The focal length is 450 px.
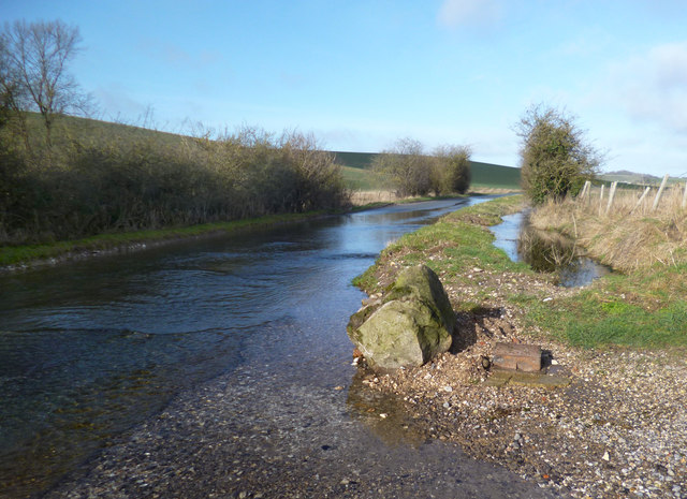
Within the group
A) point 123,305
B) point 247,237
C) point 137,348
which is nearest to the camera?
point 137,348

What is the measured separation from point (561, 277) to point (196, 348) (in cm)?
1030

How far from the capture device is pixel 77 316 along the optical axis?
995 cm

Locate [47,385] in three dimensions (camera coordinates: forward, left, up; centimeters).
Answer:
(647, 421, -194)

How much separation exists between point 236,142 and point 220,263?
17.5 meters

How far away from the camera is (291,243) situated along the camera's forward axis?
74.0 ft

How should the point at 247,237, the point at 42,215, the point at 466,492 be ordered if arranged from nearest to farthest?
the point at 466,492 → the point at 42,215 → the point at 247,237

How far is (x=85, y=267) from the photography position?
15.8m

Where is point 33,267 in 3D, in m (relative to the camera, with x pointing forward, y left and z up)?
(15.49, 10.55, -0.62)

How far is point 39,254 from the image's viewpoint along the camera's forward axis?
16188 millimetres

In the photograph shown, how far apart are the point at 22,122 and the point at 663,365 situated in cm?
2872

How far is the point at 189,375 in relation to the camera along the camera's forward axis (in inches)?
269

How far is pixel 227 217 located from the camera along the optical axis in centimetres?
2900

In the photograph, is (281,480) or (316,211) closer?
(281,480)

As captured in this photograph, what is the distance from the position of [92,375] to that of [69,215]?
1461 centimetres

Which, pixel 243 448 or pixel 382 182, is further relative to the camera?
pixel 382 182

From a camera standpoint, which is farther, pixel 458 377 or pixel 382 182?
pixel 382 182

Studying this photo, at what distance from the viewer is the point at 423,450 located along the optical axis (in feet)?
15.6

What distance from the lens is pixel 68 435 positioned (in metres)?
5.20

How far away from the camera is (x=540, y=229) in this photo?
83.3ft

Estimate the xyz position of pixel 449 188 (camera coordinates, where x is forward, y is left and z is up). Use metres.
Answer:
(72.88, -16.95, 9.81)

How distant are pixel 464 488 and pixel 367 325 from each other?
303 centimetres

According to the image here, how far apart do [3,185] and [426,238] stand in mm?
15198
